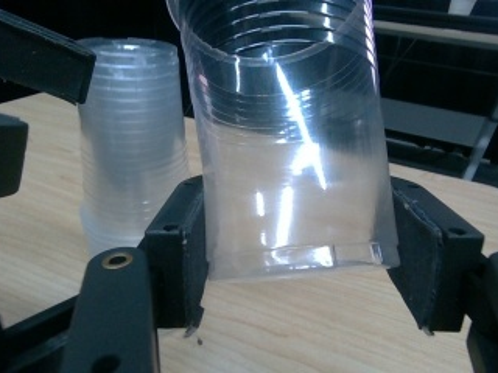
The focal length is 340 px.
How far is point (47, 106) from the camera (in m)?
0.581
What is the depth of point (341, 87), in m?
0.077
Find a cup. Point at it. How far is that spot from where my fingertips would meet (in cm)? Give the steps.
Where the fingertips would meet: pixel (289, 205), depth ≈ 11.2 cm
Cup: pixel (291, 146), depth ≈ 7.6 cm
Ahead = object depth - fingertip depth = 7.6 - 11.2 = -3.6 cm
Right of the fingertips ≈ -0.2 cm
Down from the fingertips ≈ -1.5 cm
Total distance = √(ahead² + right² + down²) = √((-3.6)² + (-0.2)² + (-1.5)²) = 3.9 cm
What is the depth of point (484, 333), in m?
0.066
